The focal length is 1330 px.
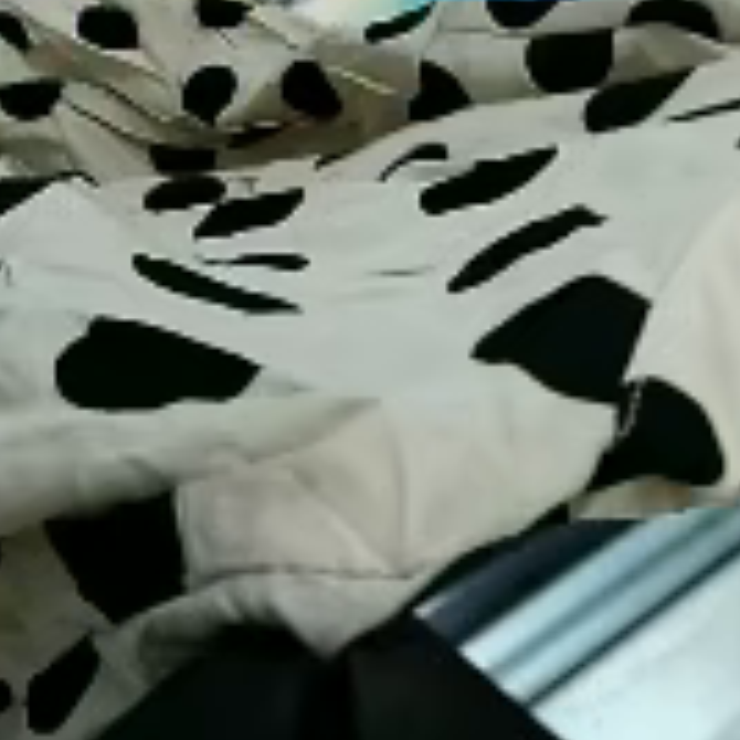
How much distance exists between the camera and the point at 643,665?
56.3cm

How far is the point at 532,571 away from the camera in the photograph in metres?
0.563

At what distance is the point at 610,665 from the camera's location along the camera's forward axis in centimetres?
55.9

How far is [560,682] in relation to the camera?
55.6cm

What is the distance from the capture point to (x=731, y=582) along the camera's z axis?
0.586 m

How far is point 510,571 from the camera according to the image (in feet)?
1.830

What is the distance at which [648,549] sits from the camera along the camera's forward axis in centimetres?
57.9

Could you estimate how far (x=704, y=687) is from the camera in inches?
22.40

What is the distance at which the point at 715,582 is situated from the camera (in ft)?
1.915
